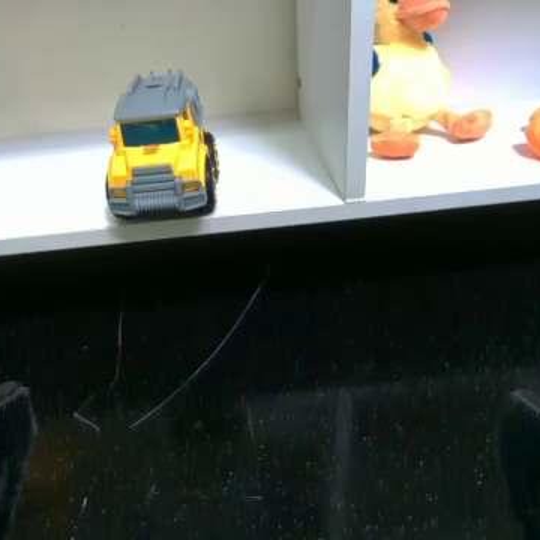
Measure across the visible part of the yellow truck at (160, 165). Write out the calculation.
True size ≈ 7.8 cm
Edge pixels: (157, 76), (163, 217)
Size in pixels = √((163 − 157)² + (217 − 76)²) = 141 px
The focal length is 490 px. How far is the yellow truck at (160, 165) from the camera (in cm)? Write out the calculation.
Distance from the camera = focal length × true size / size in pixels = 490 × 7.8 / 141 = 27.1 cm
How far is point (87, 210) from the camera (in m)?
0.316
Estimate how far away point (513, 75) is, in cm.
39.8
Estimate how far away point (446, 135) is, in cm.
35.1
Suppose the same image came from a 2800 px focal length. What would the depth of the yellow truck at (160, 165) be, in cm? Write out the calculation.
Distance from the camera = focal length × true size / size in pixels = 2800 × 7.8 / 141 = 154.9 cm
